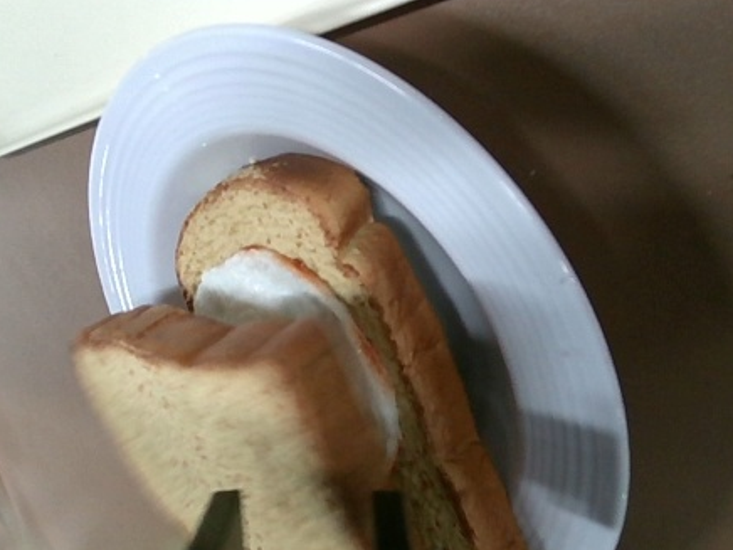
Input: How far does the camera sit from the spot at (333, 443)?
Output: 16.4 centimetres
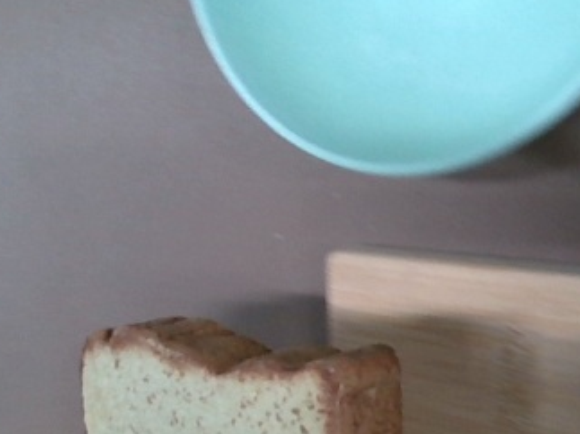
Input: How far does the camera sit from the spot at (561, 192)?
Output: 20.6 centimetres
